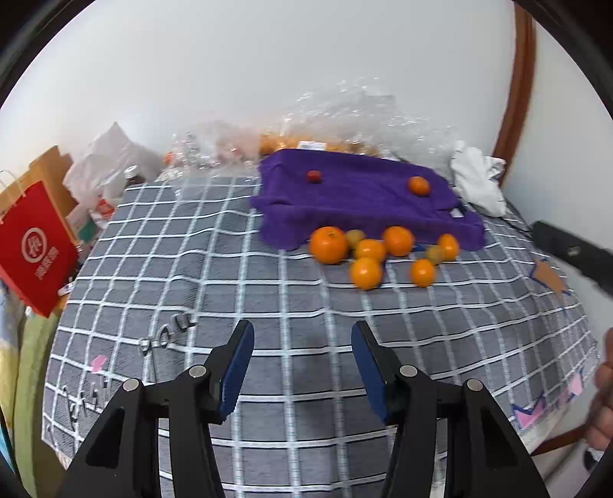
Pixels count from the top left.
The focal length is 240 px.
How far from the camera would you say pixel (x=271, y=402) is?
a) 16cm b) 8cm
a
Can you estimate how far pixel (x=271, y=402) is from pixel (x=461, y=111)?
a) 48cm b) 79cm
b
Let me know the depth of pixel (x=226, y=338).
a) 19cm b) 13cm
a
Pixel (x=471, y=280) — depth?
a) 44cm b) 26cm
b
Given pixel (x=157, y=414) and pixel (x=240, y=430), return the one farther from the camera.
a) pixel (x=240, y=430) b) pixel (x=157, y=414)
a
Which is closer to the camera if you compare pixel (x=323, y=325) and pixel (x=461, y=111)?
a) pixel (x=461, y=111) b) pixel (x=323, y=325)
b
